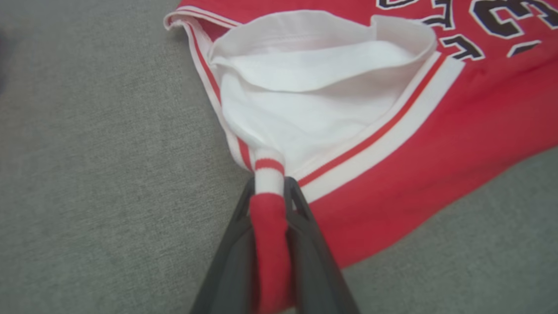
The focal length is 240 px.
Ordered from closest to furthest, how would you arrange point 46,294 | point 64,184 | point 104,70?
point 46,294
point 64,184
point 104,70

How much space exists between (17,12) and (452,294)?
374 millimetres

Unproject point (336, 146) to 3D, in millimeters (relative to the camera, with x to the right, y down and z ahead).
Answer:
(28, -5, 119)

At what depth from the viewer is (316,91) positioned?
0.429ft

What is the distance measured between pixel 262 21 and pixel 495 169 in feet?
0.50

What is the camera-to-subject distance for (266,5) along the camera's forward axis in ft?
0.59

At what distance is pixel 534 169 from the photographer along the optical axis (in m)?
0.14

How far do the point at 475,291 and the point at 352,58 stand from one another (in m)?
0.13

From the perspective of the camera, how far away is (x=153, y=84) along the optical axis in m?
0.15

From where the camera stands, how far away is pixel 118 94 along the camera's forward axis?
0.15 m

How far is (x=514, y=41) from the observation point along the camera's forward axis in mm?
161

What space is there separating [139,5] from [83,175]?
0.14m

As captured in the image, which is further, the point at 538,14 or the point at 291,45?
the point at 538,14

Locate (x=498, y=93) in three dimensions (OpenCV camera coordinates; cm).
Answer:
(13.0, -3.8, 14.1)

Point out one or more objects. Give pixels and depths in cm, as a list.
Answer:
- garment (405, 141): 12.2 cm

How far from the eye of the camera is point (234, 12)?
172 mm

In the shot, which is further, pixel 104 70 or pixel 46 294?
pixel 104 70

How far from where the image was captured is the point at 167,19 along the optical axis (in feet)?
0.54
